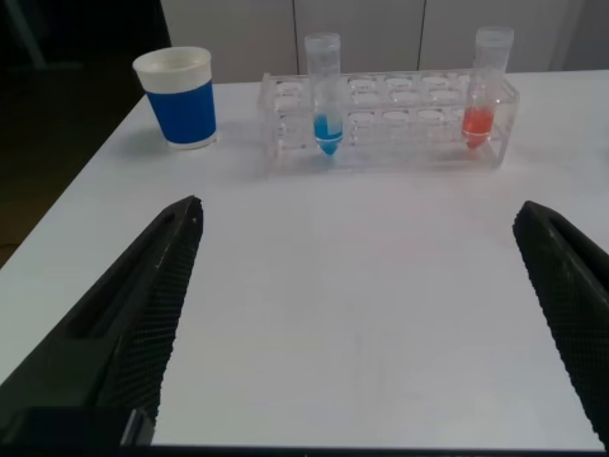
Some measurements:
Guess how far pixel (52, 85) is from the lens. Around 105 in.
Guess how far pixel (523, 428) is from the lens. Around 9 in.
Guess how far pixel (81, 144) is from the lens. Around 83 in.
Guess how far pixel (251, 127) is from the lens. Around 20 in.
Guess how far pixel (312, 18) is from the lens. Around 50 in.
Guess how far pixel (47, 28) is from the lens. Around 116 in.
